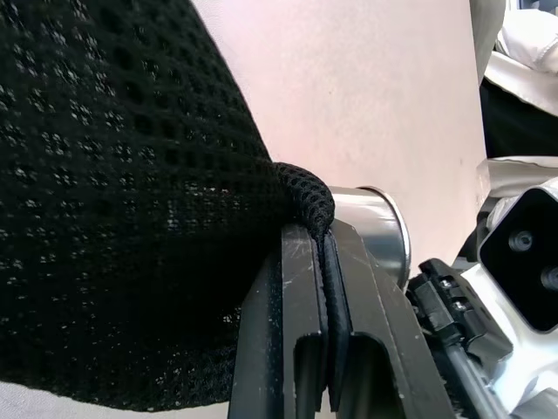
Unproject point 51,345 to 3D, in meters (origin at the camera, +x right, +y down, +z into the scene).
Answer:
(-0.040, 0.024, 0.060)

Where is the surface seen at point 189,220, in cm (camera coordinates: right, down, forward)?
(-1.8, 0.2, 6.9)

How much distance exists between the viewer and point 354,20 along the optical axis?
0.272 m

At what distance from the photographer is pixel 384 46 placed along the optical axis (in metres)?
0.308

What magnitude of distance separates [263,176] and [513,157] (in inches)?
37.89

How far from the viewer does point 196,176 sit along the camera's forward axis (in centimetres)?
6.8

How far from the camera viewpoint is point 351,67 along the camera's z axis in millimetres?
269

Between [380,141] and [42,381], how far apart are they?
0.949 ft

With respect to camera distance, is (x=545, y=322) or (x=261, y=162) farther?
(x=545, y=322)

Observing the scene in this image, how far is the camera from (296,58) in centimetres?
22.0

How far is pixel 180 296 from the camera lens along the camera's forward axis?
0.073 meters

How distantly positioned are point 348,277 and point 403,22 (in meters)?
0.354

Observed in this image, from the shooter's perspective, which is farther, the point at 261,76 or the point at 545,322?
the point at 261,76

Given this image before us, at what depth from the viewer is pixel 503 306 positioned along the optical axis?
0.139 m

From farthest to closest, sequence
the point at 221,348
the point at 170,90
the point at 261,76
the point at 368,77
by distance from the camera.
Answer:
the point at 368,77
the point at 261,76
the point at 221,348
the point at 170,90

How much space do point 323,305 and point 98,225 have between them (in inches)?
1.66

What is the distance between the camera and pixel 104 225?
61mm

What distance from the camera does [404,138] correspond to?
1.104 feet

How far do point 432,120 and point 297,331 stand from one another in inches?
15.55

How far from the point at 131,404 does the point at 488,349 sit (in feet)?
0.391

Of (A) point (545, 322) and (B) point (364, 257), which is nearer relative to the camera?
(B) point (364, 257)

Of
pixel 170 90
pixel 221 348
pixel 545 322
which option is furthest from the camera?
pixel 545 322

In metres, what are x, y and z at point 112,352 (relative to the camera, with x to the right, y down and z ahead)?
(-0.033, 0.028, 0.068)
